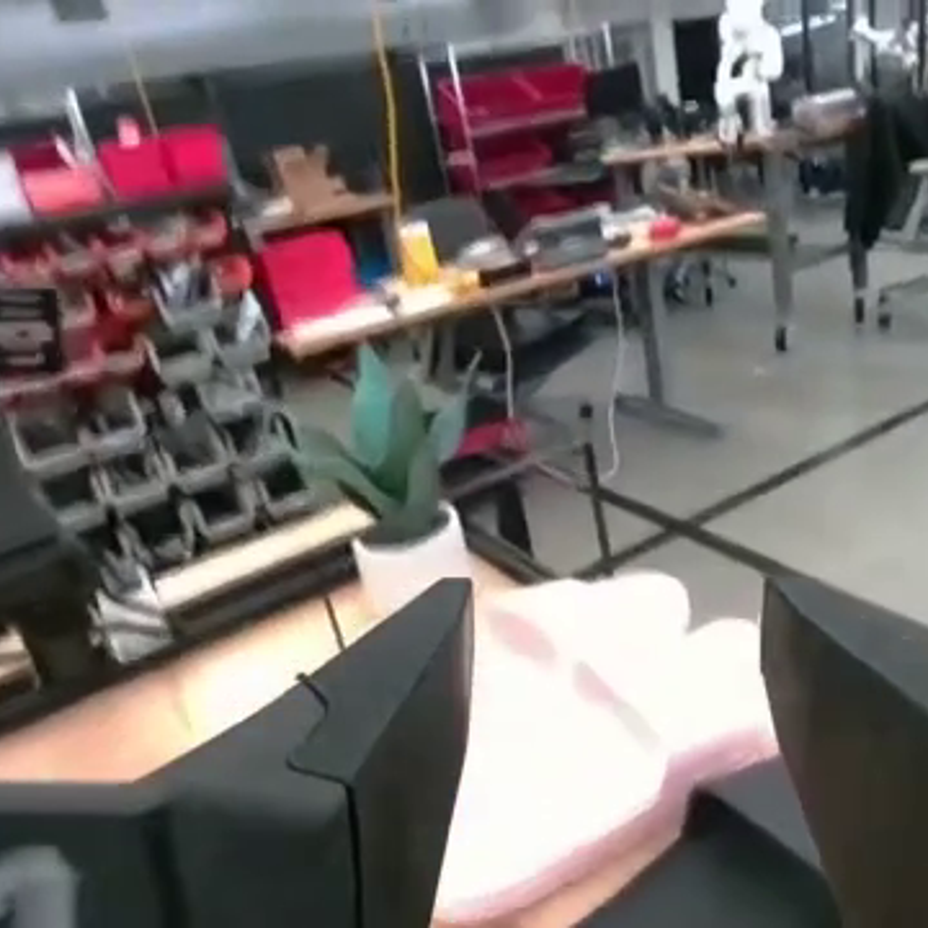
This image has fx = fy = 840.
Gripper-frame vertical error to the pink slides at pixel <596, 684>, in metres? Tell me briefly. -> About 0.212m down.
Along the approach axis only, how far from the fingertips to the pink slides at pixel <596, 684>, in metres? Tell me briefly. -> 0.286m from the fingertips.
